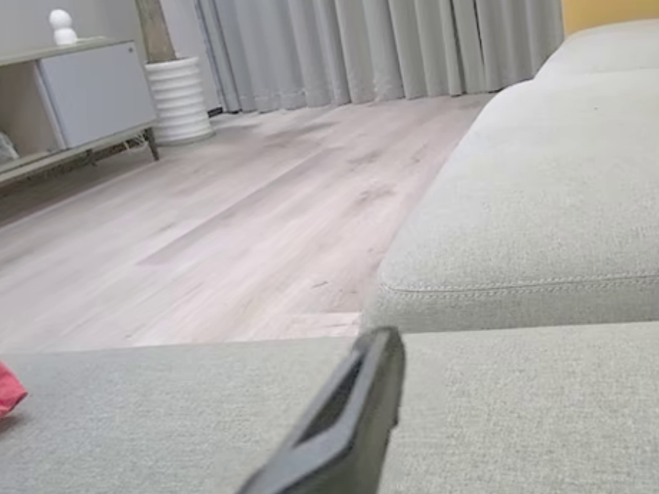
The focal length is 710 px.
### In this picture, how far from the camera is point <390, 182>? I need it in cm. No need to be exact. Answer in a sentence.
From where the picture was taken, point <390, 182> is about 230 centimetres away.

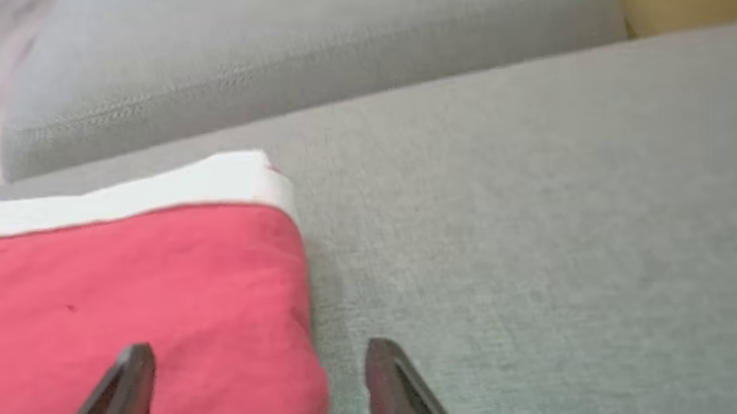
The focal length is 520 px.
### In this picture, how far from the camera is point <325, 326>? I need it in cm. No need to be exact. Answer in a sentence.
From where the picture was taken, point <325, 326> is about 15 centimetres away.

